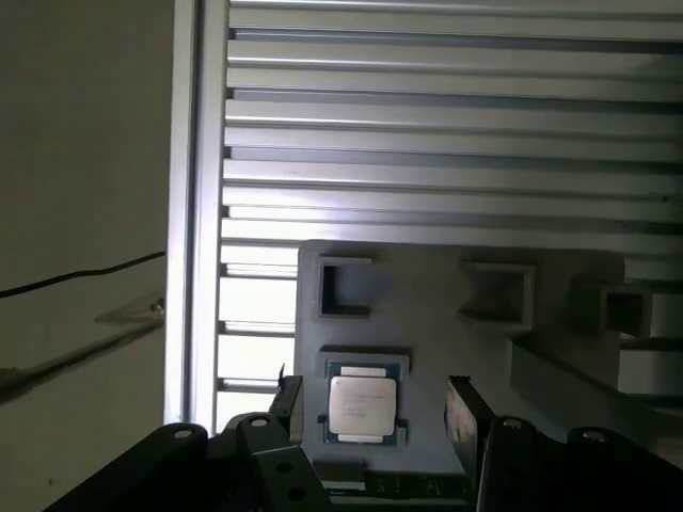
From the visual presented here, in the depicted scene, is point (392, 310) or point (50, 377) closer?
point (392, 310)

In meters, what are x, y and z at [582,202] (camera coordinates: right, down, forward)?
(0.162, -0.040, 0.283)

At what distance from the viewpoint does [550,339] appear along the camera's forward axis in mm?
280

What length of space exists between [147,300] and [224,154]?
3.230 ft

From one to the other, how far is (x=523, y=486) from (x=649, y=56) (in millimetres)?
316

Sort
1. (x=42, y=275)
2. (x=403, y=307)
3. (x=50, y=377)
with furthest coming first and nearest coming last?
1. (x=42, y=275)
2. (x=50, y=377)
3. (x=403, y=307)

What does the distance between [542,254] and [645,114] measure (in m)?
0.12

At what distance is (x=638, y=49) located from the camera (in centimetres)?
27.8

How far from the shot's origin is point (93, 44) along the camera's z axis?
1.13 meters

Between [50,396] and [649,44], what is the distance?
1445mm

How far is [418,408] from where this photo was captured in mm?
283

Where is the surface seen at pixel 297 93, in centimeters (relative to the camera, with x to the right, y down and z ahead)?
(-3.1, -11.3, 28.4)

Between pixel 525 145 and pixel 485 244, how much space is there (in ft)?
0.24

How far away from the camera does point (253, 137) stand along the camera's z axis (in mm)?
285

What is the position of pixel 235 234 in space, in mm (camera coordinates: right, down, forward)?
(-73, -18, 288)

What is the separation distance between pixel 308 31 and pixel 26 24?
1.28 m

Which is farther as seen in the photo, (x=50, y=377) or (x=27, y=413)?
(x=27, y=413)

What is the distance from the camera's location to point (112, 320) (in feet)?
3.77

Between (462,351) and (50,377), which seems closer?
(462,351)

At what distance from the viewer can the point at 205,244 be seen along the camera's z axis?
287 mm

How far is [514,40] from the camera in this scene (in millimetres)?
280

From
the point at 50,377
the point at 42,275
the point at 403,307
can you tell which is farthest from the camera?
the point at 42,275

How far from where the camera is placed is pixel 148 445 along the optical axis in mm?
95
